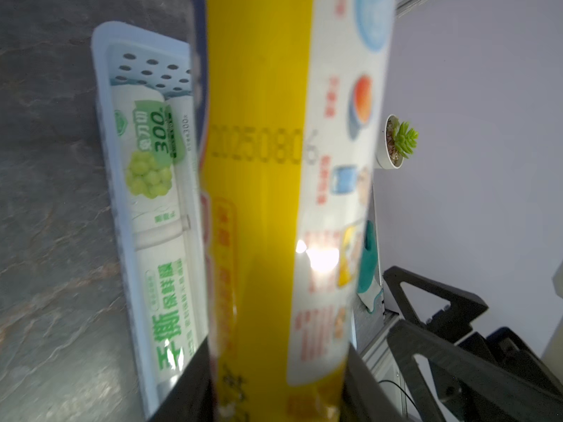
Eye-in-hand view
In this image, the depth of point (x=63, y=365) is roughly 0.18 m.
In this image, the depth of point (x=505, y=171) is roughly 0.48 m.
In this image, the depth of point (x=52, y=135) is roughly 0.17 m.
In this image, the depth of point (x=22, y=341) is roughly 0.16 m.
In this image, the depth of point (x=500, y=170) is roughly 0.49 m.
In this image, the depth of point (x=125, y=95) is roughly 0.17 m.
